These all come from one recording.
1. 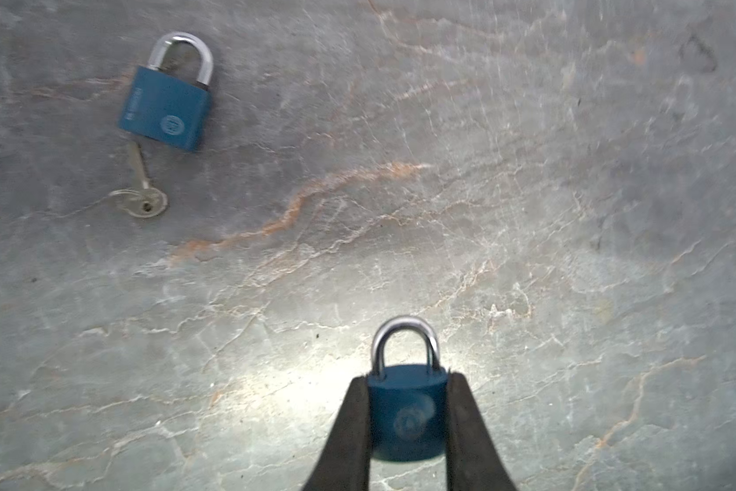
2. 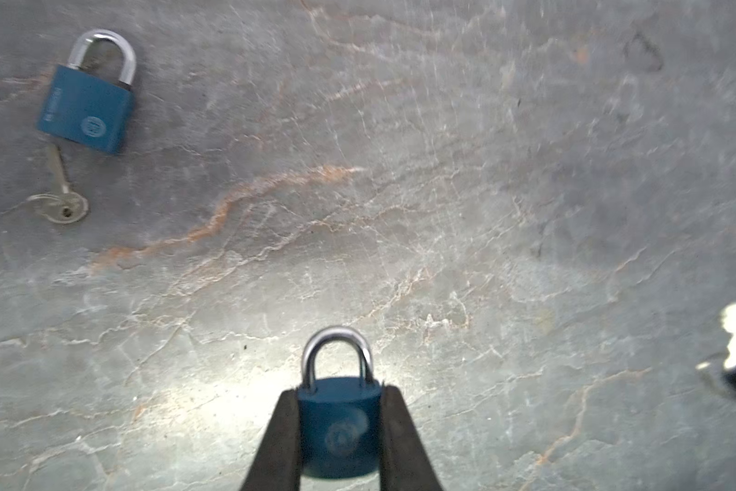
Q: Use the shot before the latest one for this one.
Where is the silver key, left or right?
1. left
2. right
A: 1
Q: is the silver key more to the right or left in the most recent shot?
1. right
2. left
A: 2
